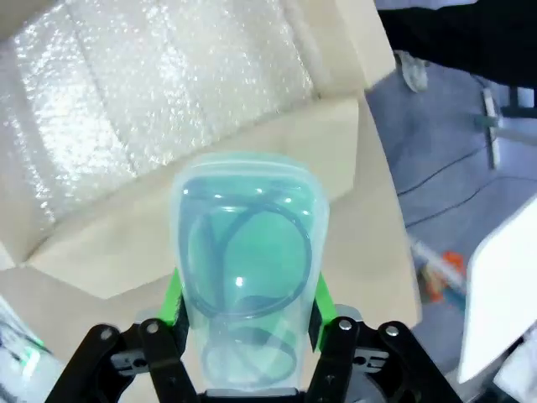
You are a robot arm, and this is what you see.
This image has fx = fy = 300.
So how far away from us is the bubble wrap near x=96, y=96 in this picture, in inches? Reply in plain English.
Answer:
10.6 inches from the camera.
